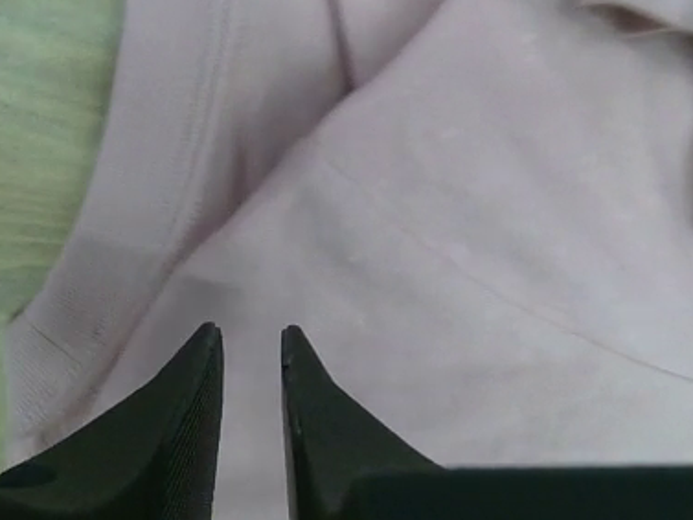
Between the spot at pixel (236, 289) and the spot at pixel (500, 364), the one more in the foreground is the spot at pixel (236, 289).
The distance between the camera and the spot at pixel (381, 188) comes out to 16.5 centimetres.
Comparing how far the spot at pixel (629, 498) and the spot at pixel (210, 307) are from the camera, the nearer is the spot at pixel (629, 498).
From the viewpoint of this photo, the spot at pixel (651, 54) is 17.5 centimetres away.
By my estimate, the spot at pixel (517, 346) is 19.0 centimetres from the camera.
